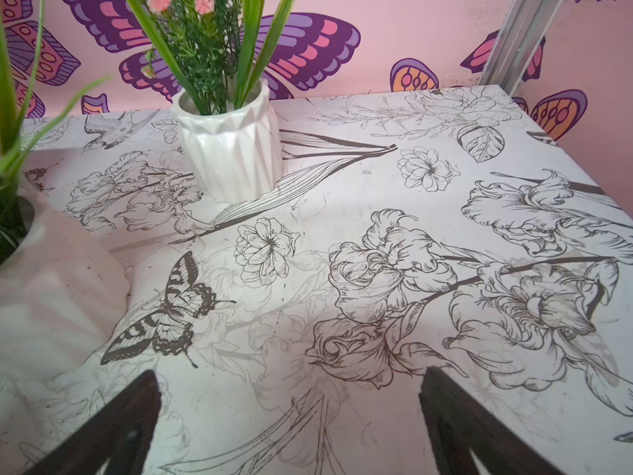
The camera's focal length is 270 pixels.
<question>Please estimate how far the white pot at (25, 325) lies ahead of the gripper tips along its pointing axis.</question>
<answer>Around 4.1 centimeters</answer>
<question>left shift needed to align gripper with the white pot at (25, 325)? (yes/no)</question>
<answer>Yes</answer>
